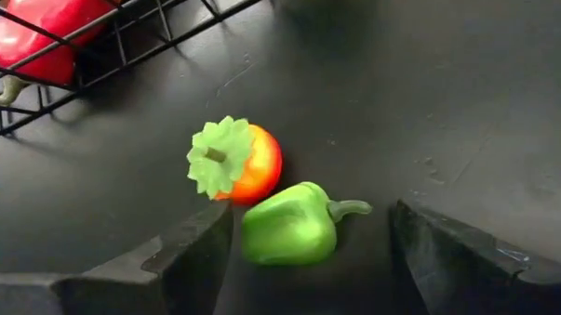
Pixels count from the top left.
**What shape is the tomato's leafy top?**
It is roughly round and flat with a jagged, pointed edge.

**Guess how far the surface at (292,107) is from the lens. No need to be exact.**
Roughly 0.14 meters.

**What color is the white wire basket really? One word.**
Black

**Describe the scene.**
A green toy pepper and an orange-red toy tomato with a leafy top lie side by side on a dark surface, near two black gripper fingers. Part of a black wire basket with something shiny and red in it shows at the upper left.

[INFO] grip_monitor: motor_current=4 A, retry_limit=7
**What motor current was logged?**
4 A

